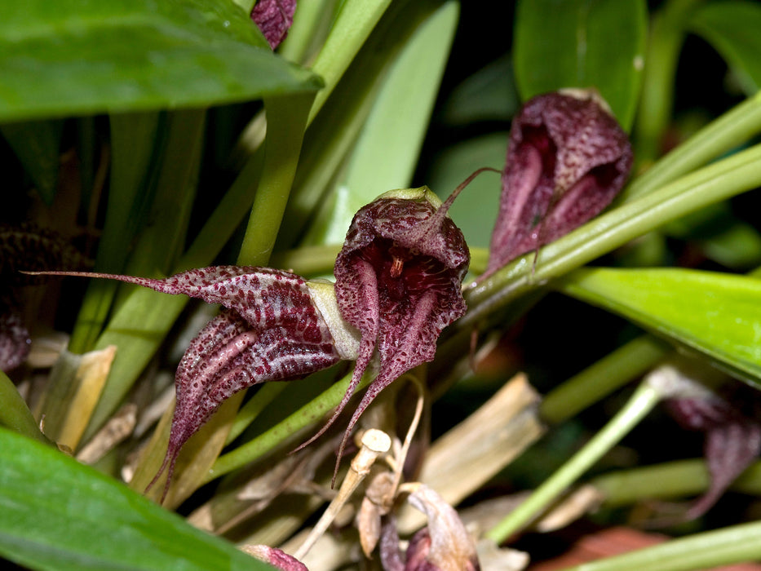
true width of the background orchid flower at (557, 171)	13 millimeters
